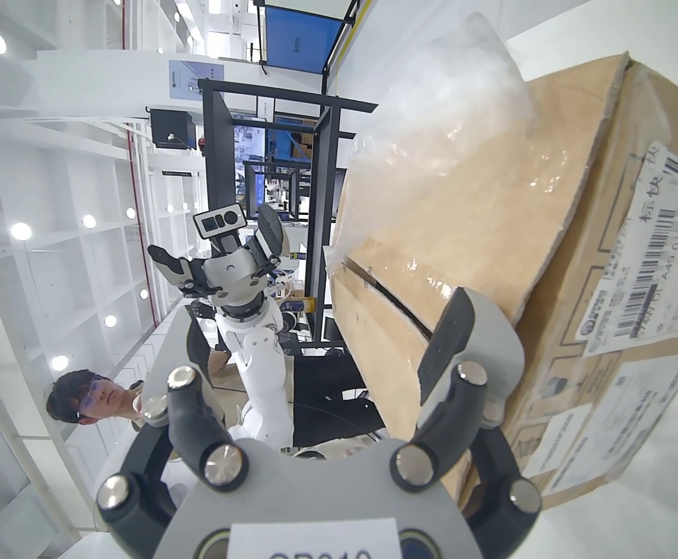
Prompt: which is nearer, point (567, 534) or point (529, 517)
Answer in a sentence.
Response: Looking at point (567, 534) and point (529, 517), the camera sits closer to point (529, 517).

Prompt: Is point (610, 335) nearer the camera than point (317, 154) is? Write 1 for yes and 0 for no.
Response: 1

Prompt: camera to point (481, 248) longer than camera to point (156, 72)? Write 1 for yes and 0 for no.
Response: 0

Prompt: what depth is point (48, 231) at
No need to be exact. Answer in a sentence.
Response: Point (48, 231) appears at a camera distance of 130 in.

Prompt: Taking depth into account, what's the distance between point (567, 534) and point (481, 248)? No need to be exact. Answer in a sentence.
Response: The straight-line distance between point (567, 534) and point (481, 248) is 12 in.

